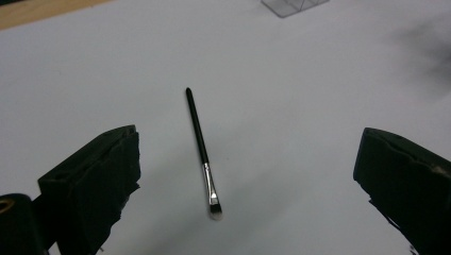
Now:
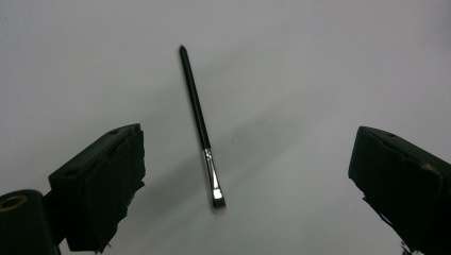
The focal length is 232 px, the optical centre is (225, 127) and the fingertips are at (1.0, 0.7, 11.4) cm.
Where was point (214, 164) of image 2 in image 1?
[212, 176]
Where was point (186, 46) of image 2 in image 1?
[191, 88]
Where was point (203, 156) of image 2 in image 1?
[203, 170]
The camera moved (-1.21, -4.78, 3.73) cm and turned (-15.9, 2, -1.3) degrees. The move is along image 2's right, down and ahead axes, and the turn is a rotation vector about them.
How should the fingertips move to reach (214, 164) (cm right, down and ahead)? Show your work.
Same point in image 1: (212, 176)
Lens distortion: small
Corrected for the turn = (212, 176) rotated by (15.9, -2, 1.3) degrees = (204, 111)
Shift in y = 111 - 164 = -53 px
Pixels from centre = 111 - 127 = -16 px
Depth = (focal length × move down - pixels from centre × move ahead) / shift = (232 × (-4.78) - (-16) × 3.73) / (-53) = (-1108.96 - (-59.68)) / (-53) = -1049.28 / (-53) = 19.8 cm
Right of the camera = (x - centre x) × depth / focal length = (214 - 225) × 19.8 / 232 = -0.9 cm
Down from the camera = (y - centre y) × depth / focal length = (164 - 127) × 19.8 / 232 = 3.2 cm
Offset = (right, down, depth) - fingertips = (-0.9, 3.2, 19.8) - (1.0, 0.7, 11.4) = (-1.9, 2.5, 8.4) cm
Between the fingers? no
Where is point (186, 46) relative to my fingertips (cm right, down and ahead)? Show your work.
Same point in image 1: (191, 88)
Lens distortion: small
Corrected for the turn = (191, 88) rotated by (15.9, -2, 1.3) degrees = (181, 15)
Shift in y = 15 - 46 = -31 px
Pixels from centre = 15 - 127 = -112 px
Depth = (focal length × move down - pixels from centre × move ahead) / shift = (232 × (-4.78) - (-112) × 3.73) / (-31) = (-1108.96 - (-417.76)) / (-31) = -691.2 / (-31) = 22.3 cm
Right of the camera = (x - centre x) × depth / focal length = (186 - 225) × 22.3 / 232 = -3.7 cm
Down from the camera = (y - centre y) × depth / focal length = (46 - 127) × 22.3 / 232 = -7.8 cm
Offset = (right, down, depth) - fingertips = (-3.7, -7.8, 22.3) - (1.0, 0.7, 11.4) = (-4.7, -8.5, 10.9) cm
Between the fingers? no
